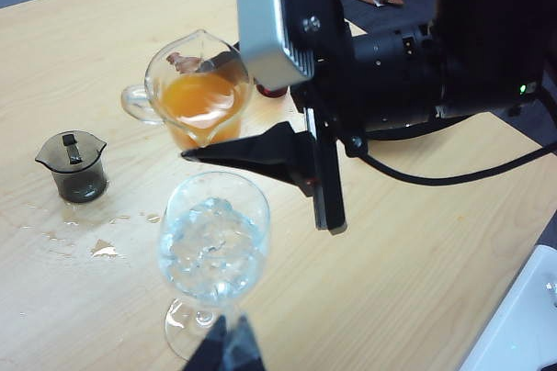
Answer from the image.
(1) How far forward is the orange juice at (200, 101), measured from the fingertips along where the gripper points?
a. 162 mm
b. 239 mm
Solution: a
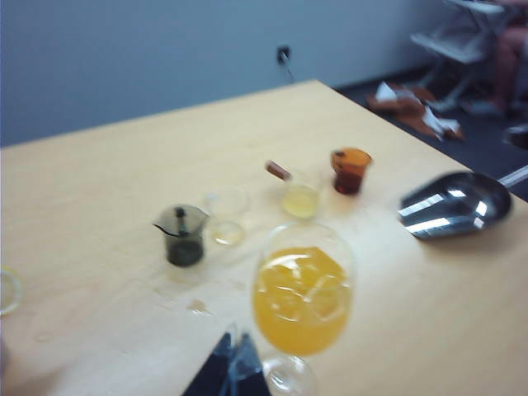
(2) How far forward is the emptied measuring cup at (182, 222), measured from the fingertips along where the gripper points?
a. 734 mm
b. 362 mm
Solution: b
